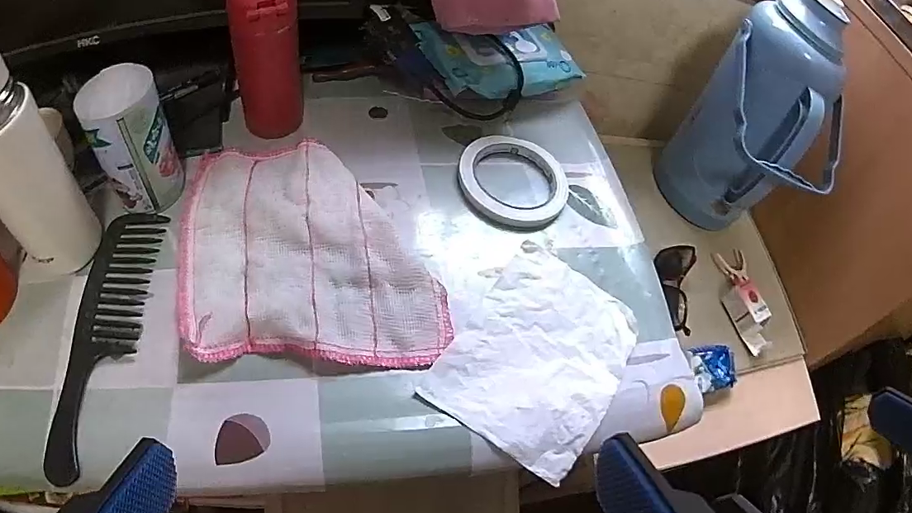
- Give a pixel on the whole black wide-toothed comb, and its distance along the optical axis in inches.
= <104, 330>, 14 in
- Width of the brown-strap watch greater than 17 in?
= Brown-strap watch not visible
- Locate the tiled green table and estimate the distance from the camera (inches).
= <257, 412>, 13 in
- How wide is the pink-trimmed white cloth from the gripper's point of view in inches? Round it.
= 7
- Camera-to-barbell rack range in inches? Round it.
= Not in frame
